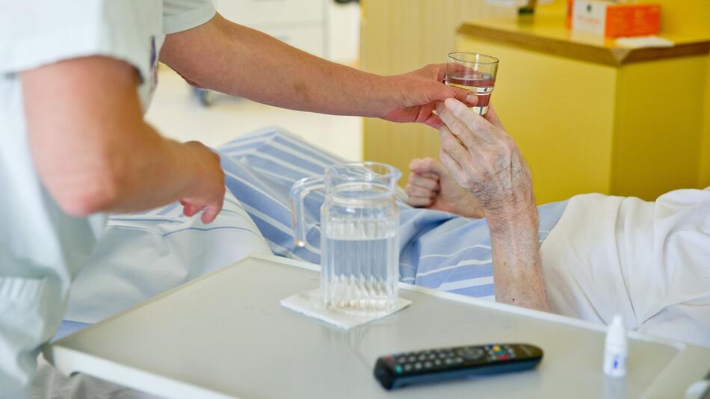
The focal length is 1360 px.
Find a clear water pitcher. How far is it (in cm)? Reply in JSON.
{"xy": [355, 235], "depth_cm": 158.7}
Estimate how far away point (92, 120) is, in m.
1.34
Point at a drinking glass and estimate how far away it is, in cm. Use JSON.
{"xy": [473, 75], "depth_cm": 201.4}
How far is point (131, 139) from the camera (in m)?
1.38
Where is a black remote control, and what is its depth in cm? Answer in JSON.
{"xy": [455, 363], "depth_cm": 145.6}
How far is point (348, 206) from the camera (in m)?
1.58
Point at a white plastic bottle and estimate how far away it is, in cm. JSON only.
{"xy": [616, 349], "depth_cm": 145.7}
